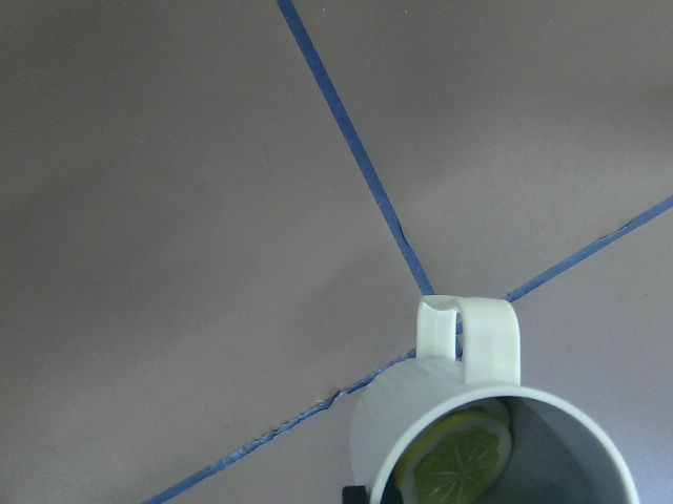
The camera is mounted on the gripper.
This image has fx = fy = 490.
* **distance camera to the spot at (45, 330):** 36.5 cm
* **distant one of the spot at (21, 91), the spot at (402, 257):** The spot at (402, 257)
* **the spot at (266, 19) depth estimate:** 34.6 cm
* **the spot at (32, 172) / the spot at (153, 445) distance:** 23.1 cm
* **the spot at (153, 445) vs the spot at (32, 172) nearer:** The spot at (32, 172)
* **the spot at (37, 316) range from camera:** 36.1 cm
